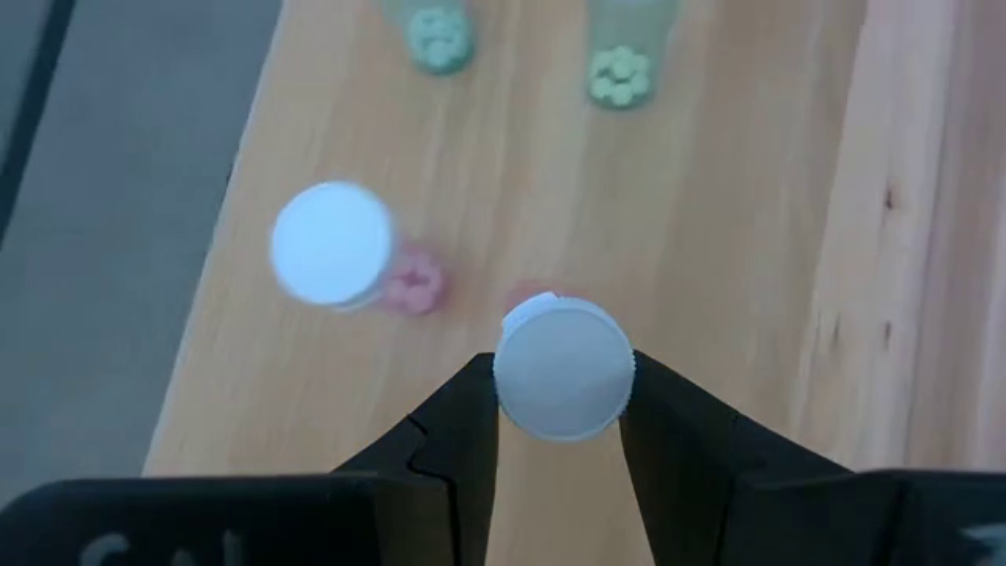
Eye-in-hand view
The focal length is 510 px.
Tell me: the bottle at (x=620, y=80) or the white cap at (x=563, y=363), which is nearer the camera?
The white cap is closer.
